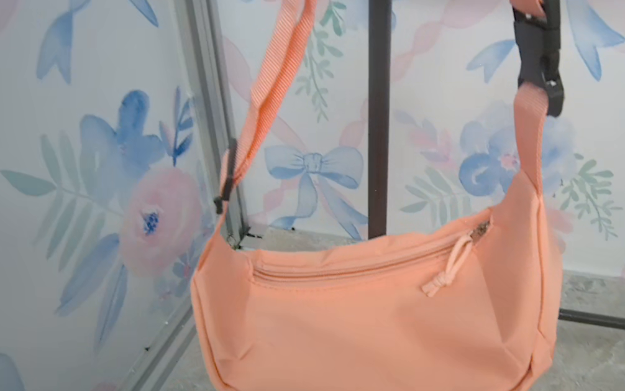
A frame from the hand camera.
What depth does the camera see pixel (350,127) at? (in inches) ~22.1 inches.
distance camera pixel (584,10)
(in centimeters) ~40.7 centimeters.
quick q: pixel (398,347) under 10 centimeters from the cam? No.
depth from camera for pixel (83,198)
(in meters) ~0.433 meters.
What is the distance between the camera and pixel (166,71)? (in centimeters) ~51.6 centimeters.
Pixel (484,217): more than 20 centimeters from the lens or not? Yes.
